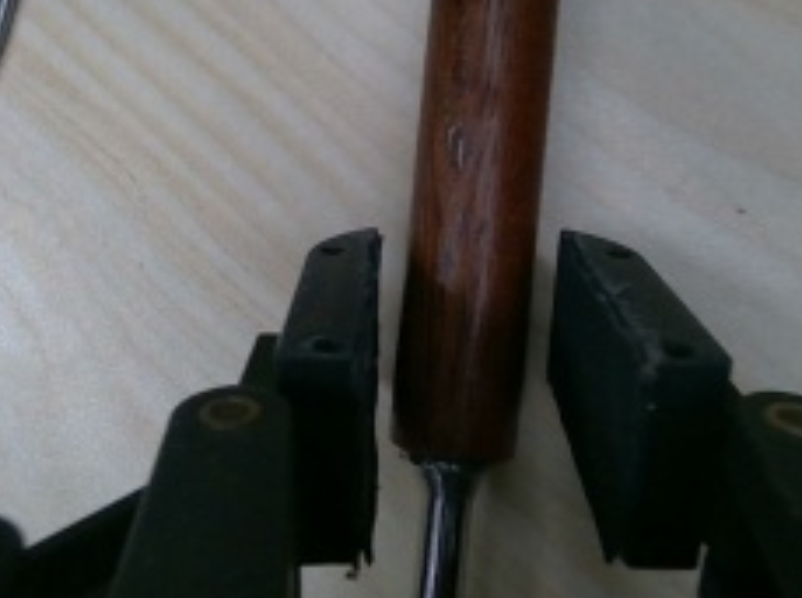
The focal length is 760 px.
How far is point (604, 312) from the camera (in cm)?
7.8
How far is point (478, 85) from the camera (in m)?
0.089
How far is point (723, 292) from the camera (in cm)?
11.8
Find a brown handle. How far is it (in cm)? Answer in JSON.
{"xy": [485, 113], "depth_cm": 8.8}
